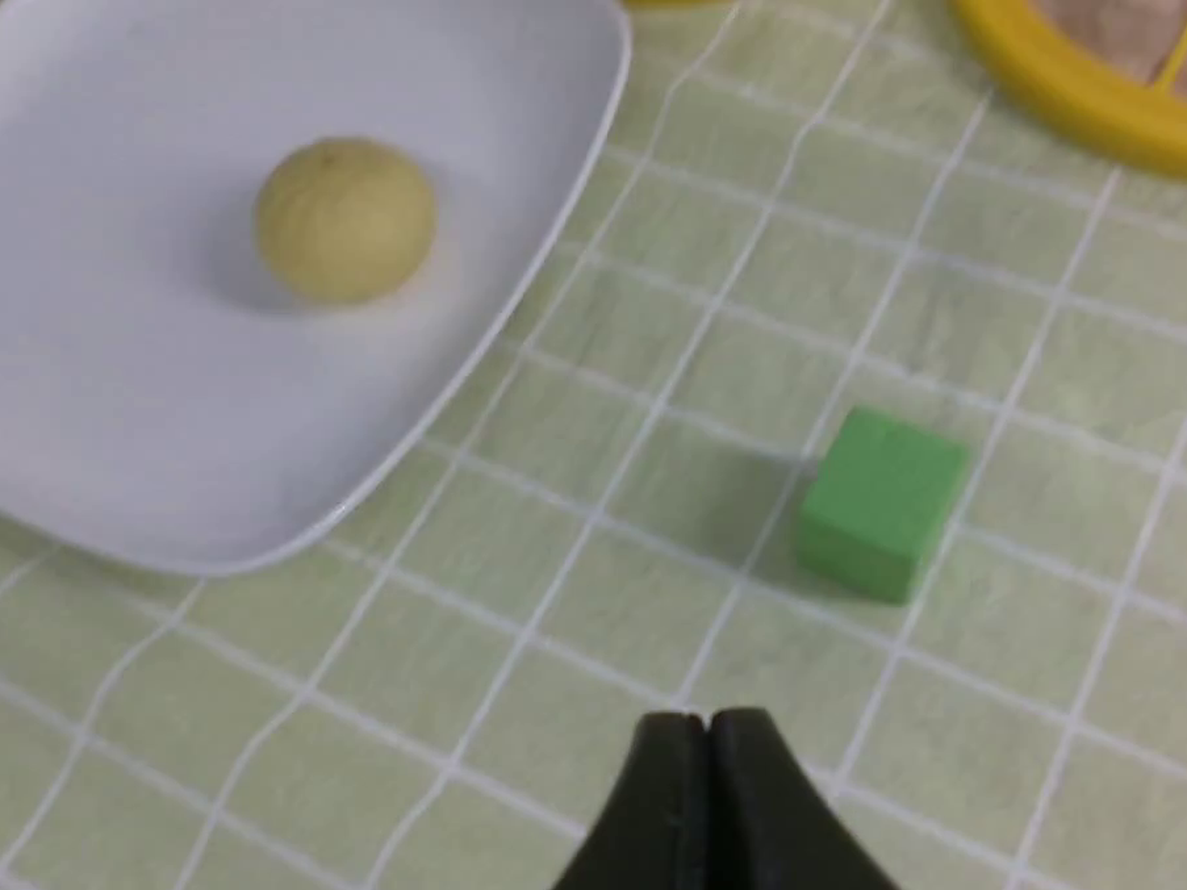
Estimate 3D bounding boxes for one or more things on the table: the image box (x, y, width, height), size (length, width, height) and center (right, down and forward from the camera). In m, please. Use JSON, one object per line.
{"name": "green block", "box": [794, 408, 173, 195], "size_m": [0.040, 0.035, 0.036], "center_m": [0.079, 0.020, 0.327]}

